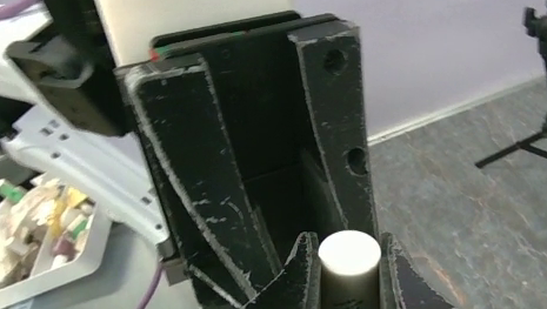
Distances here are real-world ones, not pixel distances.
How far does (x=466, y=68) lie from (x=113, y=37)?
26.33 inches

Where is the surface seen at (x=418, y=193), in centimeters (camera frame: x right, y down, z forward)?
(18.1, 4.8, 61.5)

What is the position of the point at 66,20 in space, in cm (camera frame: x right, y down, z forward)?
(-8.9, -5.9, 24.5)

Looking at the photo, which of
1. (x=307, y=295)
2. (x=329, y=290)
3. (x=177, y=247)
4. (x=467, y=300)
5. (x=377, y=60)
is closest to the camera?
(x=307, y=295)

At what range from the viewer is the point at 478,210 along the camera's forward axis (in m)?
0.55

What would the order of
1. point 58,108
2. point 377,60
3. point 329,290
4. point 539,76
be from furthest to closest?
point 377,60
point 539,76
point 58,108
point 329,290

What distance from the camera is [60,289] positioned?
83.5 centimetres

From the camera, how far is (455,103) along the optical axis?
698 millimetres

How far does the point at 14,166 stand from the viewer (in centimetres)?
136.4

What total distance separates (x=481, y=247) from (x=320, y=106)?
1.402 ft

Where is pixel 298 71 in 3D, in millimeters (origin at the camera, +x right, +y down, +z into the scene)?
(8, -26, 162)

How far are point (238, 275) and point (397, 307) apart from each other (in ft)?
0.25

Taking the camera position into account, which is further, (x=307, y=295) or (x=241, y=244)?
(x=241, y=244)

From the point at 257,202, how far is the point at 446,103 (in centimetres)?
58.3

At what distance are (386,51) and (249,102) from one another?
1.935 ft

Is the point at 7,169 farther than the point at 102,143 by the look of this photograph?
Yes

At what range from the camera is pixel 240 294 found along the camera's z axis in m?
0.17

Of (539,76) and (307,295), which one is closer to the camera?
(307,295)

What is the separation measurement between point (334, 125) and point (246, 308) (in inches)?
3.33

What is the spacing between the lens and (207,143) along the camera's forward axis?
0.499 ft

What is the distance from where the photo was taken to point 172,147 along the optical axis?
0.15 m

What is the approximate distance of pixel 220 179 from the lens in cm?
15.4

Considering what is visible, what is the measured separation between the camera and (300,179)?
0.19m
